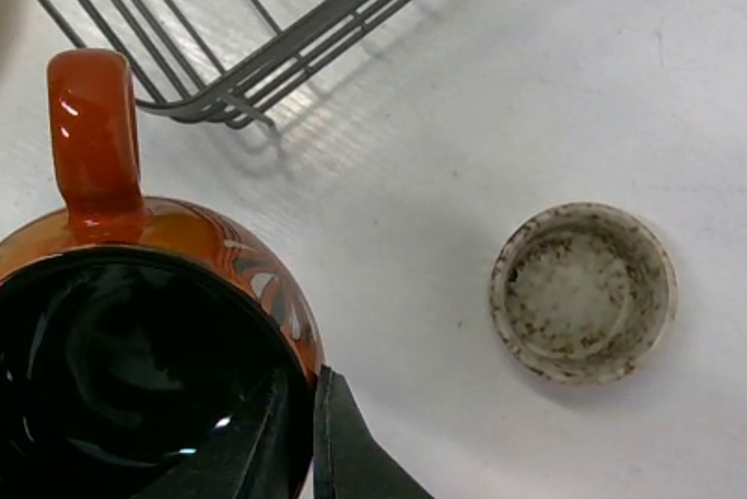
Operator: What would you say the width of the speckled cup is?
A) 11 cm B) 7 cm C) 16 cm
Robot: B)
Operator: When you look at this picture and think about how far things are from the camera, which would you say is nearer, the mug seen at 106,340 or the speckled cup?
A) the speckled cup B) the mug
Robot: B)
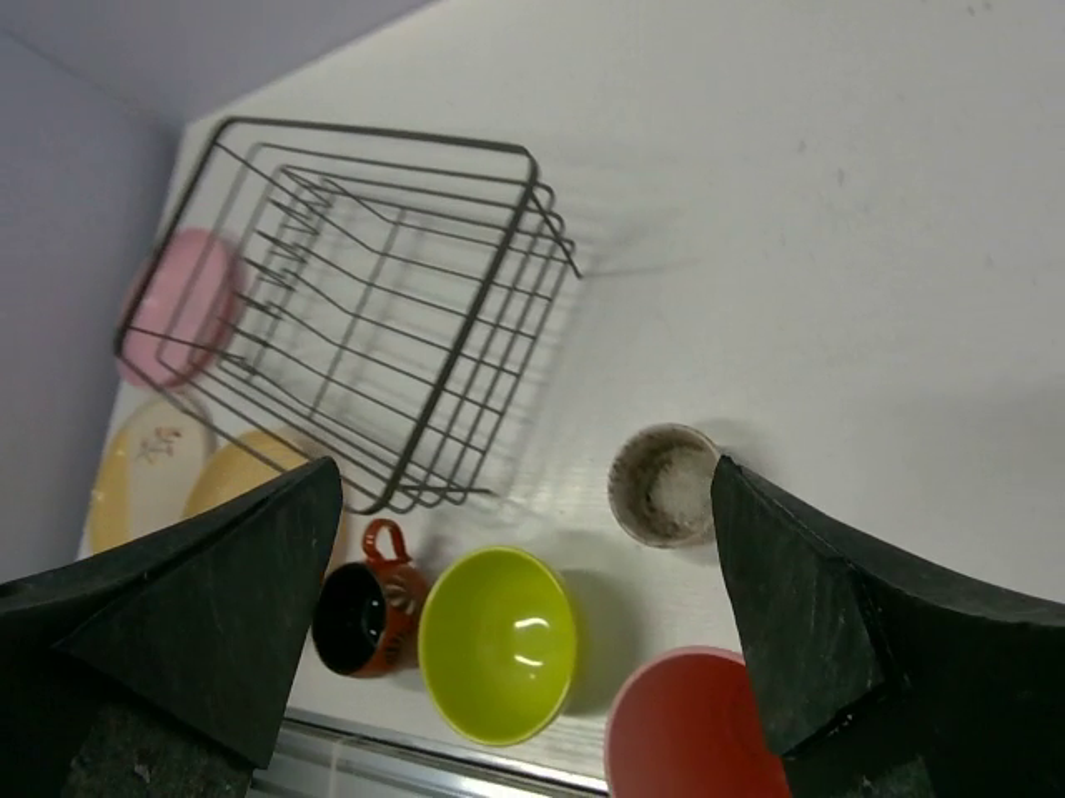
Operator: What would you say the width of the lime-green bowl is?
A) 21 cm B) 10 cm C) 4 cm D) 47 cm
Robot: B)
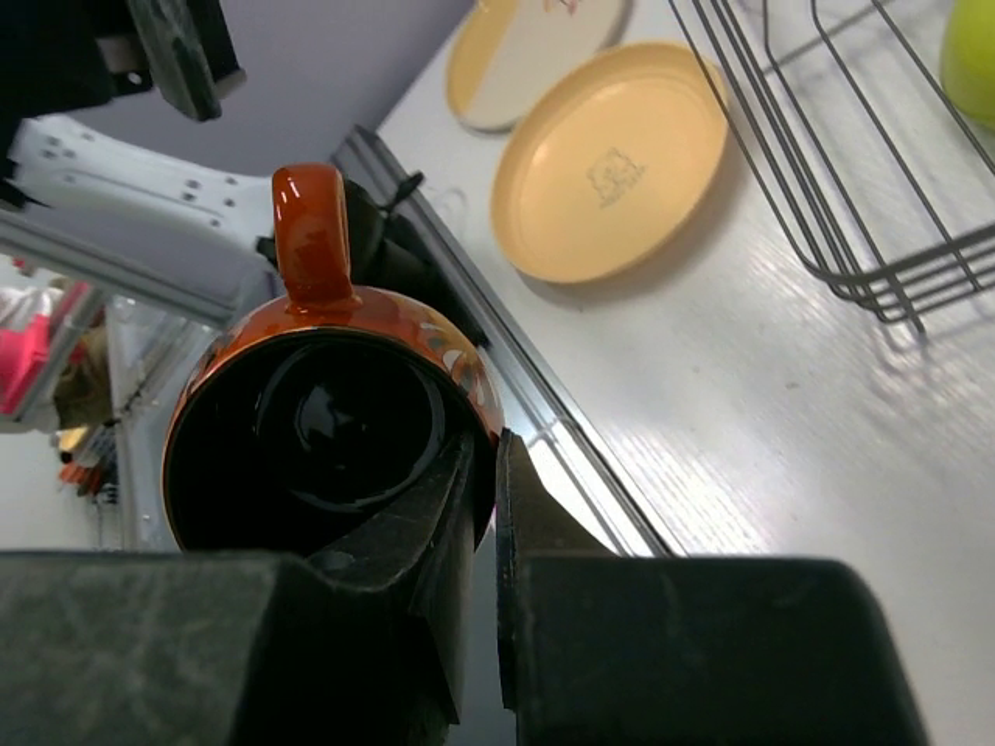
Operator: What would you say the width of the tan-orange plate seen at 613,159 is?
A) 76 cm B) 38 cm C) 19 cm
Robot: C)
